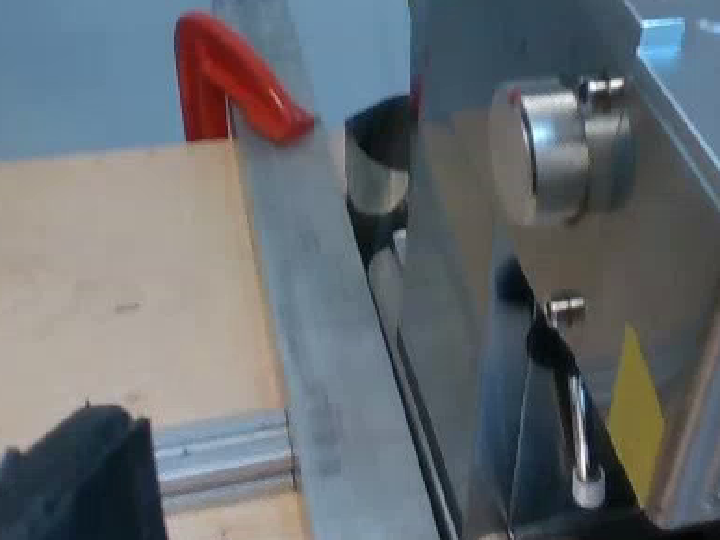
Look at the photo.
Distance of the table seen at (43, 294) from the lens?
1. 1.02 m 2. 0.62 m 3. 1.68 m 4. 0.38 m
2
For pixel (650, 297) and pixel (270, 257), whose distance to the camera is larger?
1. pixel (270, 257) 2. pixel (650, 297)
1
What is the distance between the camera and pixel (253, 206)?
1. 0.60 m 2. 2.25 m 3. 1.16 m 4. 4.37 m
1
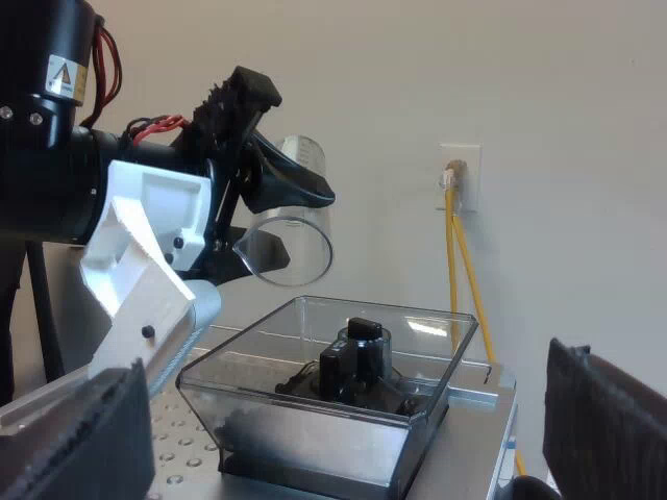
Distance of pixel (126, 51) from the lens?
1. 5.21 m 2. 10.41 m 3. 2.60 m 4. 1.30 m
4
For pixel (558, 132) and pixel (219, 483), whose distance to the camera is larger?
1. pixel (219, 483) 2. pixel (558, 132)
2
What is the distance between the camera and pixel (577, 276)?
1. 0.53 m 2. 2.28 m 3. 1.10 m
3
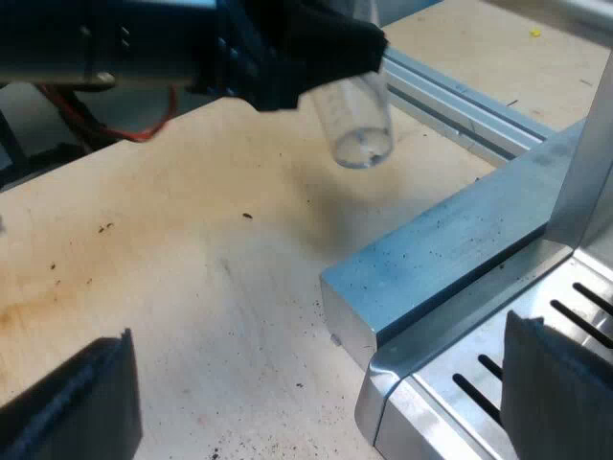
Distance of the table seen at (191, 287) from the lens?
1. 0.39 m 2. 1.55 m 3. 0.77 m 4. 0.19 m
1
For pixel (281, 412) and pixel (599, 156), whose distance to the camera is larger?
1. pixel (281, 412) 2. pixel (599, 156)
1
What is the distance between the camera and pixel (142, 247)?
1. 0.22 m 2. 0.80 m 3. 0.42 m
3
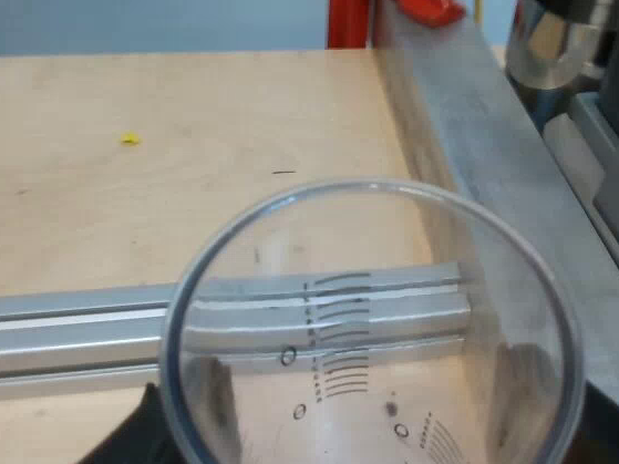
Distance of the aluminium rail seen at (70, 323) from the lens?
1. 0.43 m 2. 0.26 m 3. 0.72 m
2
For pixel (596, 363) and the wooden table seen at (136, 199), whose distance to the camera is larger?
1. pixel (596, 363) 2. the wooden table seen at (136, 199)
2
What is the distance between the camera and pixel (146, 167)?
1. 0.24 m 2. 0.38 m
2
